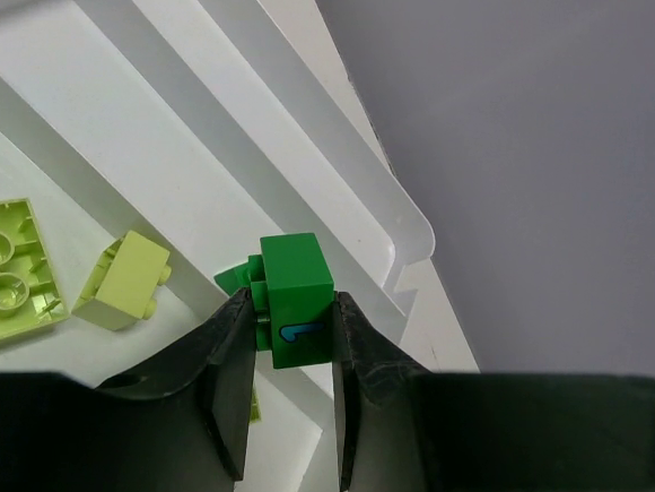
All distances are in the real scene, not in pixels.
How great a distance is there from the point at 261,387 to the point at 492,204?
10.97 inches

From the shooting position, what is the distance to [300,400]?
241 mm

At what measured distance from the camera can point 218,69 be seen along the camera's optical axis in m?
0.277

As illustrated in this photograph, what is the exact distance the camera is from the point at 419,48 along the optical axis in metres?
0.409

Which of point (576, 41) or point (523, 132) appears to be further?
point (523, 132)

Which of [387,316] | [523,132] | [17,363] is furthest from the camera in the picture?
[523,132]

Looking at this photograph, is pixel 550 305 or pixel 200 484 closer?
pixel 200 484

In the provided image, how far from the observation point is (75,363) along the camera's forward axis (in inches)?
6.85

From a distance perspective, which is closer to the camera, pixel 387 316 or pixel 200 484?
pixel 200 484

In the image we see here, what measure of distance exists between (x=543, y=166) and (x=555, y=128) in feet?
0.103

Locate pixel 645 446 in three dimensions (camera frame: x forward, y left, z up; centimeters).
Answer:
(3.1, -2.2, -1.4)

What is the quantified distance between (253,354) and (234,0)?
239 millimetres

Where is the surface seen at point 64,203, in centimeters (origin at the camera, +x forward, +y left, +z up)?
(19.0, 11.5, 1.9)

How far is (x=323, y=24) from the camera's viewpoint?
0.385 m

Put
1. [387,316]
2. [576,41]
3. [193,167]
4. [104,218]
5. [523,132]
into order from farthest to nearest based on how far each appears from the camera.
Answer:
[523,132]
[576,41]
[387,316]
[193,167]
[104,218]

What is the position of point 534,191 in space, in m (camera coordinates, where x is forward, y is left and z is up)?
(0.385, -0.177, 0.046)

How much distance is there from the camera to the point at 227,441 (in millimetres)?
89

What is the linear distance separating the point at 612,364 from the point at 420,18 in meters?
0.347

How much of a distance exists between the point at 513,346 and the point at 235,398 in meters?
0.394

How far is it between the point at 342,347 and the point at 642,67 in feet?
1.142

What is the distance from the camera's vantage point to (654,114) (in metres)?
0.324

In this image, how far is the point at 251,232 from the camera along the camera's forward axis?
0.258 m

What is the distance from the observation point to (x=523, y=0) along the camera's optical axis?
0.351m
